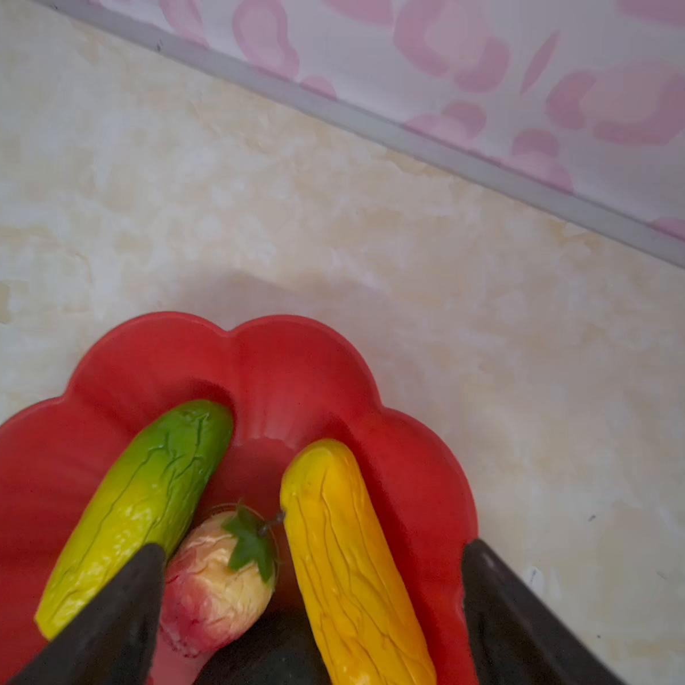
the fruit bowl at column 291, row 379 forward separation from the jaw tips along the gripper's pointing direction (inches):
4.8
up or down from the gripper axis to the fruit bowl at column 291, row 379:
down
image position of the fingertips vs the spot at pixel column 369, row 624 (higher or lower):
higher
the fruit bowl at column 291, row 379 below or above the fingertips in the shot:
above
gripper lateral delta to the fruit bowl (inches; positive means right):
-0.3
